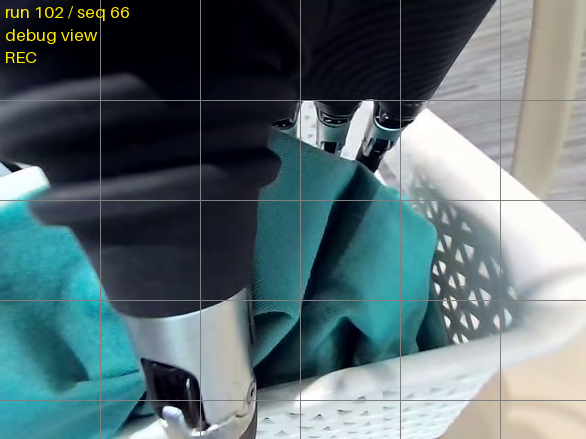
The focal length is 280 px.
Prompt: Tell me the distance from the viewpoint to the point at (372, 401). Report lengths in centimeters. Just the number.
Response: 9.9

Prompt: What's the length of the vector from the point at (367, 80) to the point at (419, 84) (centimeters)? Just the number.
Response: 1.9

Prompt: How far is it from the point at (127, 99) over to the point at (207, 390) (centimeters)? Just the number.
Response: 6.5

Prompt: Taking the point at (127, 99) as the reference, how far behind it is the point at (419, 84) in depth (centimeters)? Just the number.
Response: 4.5

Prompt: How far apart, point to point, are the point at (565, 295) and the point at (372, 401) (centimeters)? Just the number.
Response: 8.2

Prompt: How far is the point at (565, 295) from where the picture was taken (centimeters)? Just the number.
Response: 10.0

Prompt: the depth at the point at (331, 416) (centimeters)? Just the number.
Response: 10.1

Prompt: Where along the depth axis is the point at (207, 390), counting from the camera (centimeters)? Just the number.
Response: 6.7

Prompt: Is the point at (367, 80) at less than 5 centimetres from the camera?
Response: No

